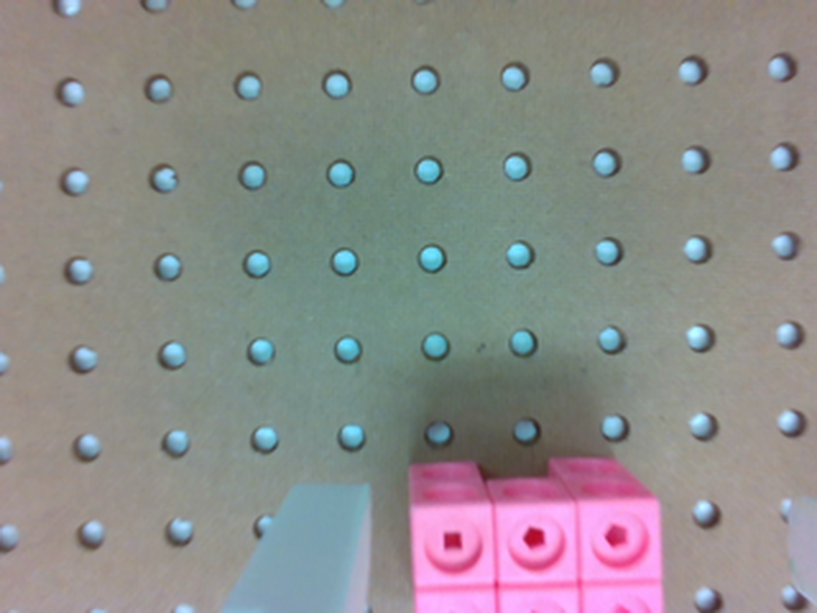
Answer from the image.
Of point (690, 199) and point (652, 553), point (652, 553) is higher.
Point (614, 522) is 4.1 cm above the table.
